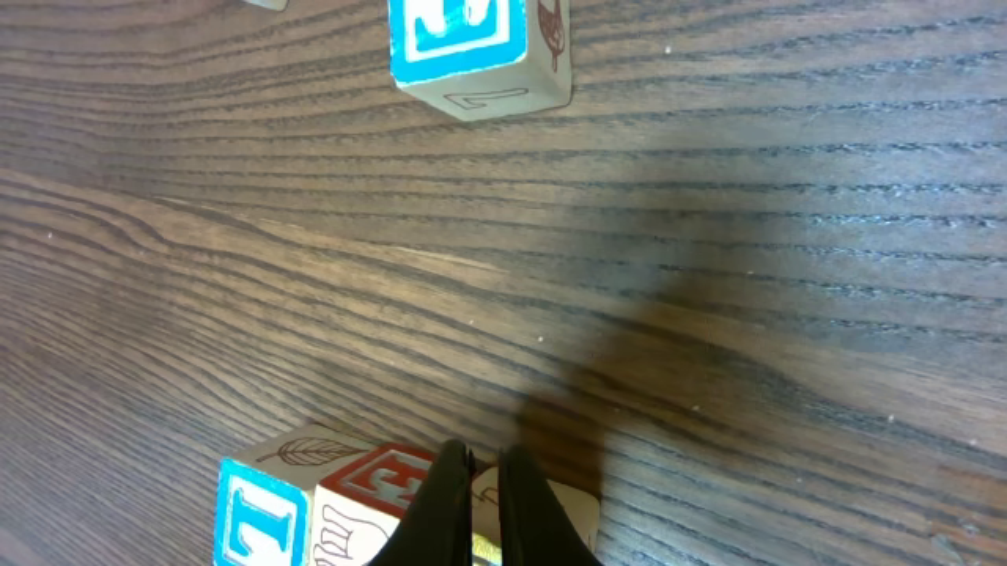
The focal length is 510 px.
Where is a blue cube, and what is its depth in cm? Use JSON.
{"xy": [471, 46], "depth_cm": 9.5}
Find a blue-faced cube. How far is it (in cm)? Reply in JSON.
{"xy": [258, 521], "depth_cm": 12.2}
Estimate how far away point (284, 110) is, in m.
0.155
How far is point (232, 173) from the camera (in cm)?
16.4
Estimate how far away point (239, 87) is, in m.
0.162
